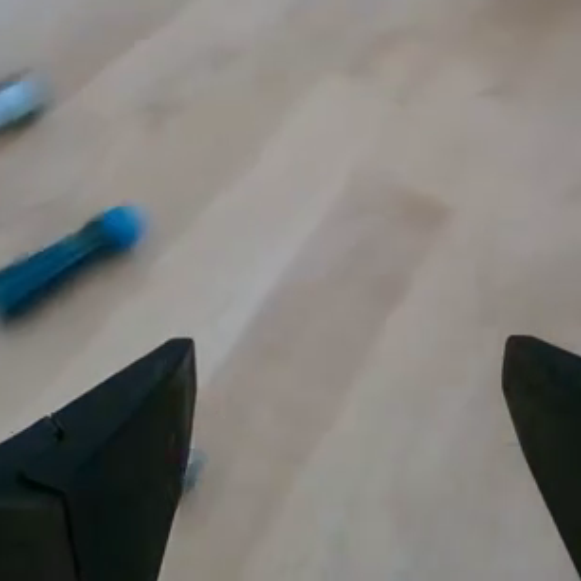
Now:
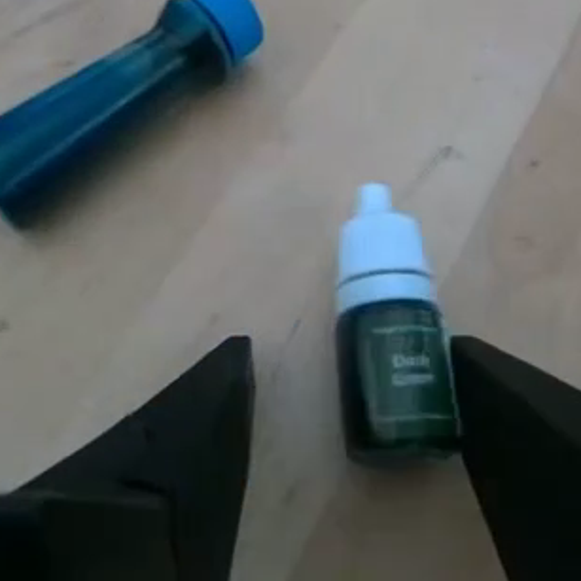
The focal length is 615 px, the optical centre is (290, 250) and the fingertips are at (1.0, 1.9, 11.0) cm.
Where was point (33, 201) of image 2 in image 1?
[17, 308]
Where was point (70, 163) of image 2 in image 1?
[38, 293]
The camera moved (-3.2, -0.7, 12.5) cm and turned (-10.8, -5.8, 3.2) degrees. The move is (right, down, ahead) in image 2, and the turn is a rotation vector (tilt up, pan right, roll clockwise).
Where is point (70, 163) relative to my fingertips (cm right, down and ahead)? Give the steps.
Match in image 1: (38, 293)
Lens distortion: small, but there's too little parallax to triangulate reliably
Depth: about 11.3 cm
Right of the camera = (x - centre x) * depth / focal length = (70 - 290) * 11.3 / 615 = -4.0 cm
Down from the camera = (y - centre y) * depth / focal length = (163 - 250) * 11.3 / 615 = -1.6 cm
Offset = (right, down, depth) - fingertips = (-4.0, -1.6, 11.3) - (1.0, 1.9, 11.0) = (-5.0, -3.5, 0.3) cm
Is that point where the fingertips would close? no
